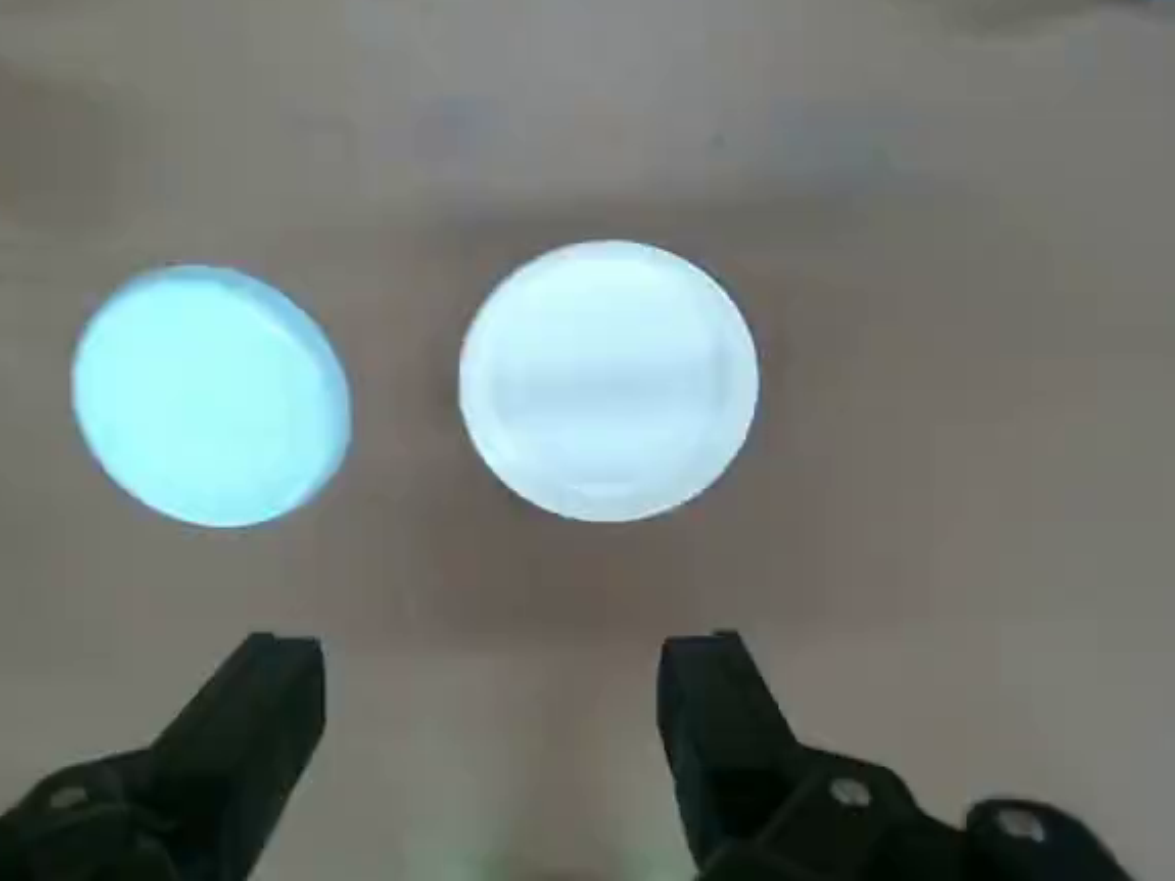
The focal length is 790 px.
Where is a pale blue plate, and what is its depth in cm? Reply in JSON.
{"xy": [213, 395], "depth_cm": 49.3}
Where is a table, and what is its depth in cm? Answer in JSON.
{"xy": [501, 757], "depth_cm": 62.1}
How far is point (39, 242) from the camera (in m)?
0.493
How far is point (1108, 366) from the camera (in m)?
0.496
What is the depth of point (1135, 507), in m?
0.530
